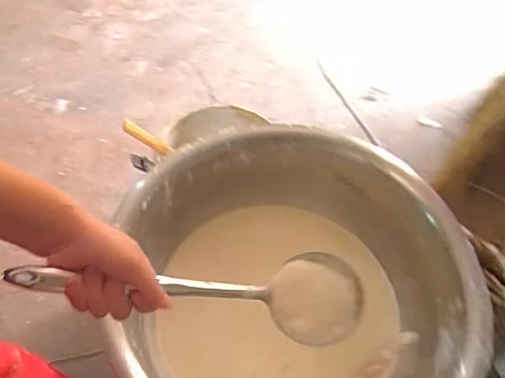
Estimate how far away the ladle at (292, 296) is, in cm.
46.7
